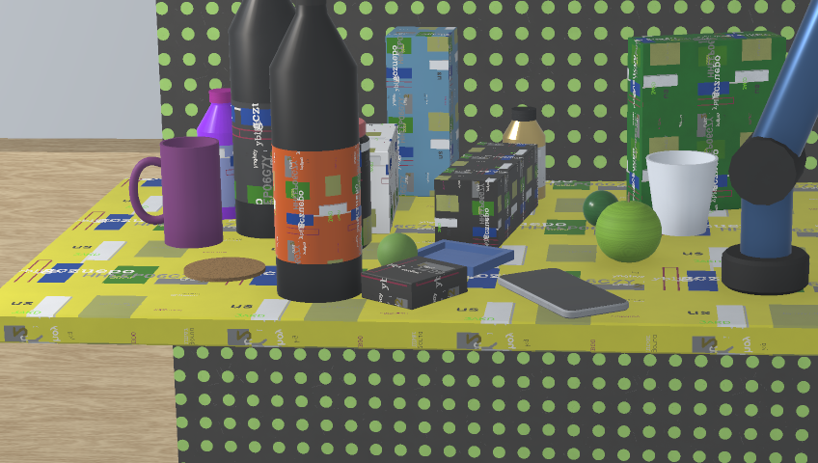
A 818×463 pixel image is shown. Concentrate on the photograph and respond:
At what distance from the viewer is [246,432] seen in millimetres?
2933

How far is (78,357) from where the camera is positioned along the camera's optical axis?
12.355ft

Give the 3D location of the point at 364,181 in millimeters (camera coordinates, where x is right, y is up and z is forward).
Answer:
(-49, 54, 2184)

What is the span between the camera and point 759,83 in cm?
232.5

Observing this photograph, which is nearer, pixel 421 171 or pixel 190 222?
pixel 190 222

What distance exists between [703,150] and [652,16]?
434 millimetres

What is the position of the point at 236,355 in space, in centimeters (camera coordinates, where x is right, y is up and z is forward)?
(-25.0, -18.0, 290.5)

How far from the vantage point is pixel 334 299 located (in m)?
2.006

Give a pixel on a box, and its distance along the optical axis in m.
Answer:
[697,100], 2.316 m

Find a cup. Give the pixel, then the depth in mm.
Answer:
(682,189), 2216 mm

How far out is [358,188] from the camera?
200.8 centimetres

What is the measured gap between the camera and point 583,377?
9.366ft

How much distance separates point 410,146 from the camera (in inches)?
95.95

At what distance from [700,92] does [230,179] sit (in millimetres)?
558

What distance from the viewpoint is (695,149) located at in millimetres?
2330

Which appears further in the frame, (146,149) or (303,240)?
(146,149)

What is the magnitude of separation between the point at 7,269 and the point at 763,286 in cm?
206.5

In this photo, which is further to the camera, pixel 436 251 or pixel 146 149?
pixel 146 149

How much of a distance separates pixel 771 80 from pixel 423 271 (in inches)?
22.03
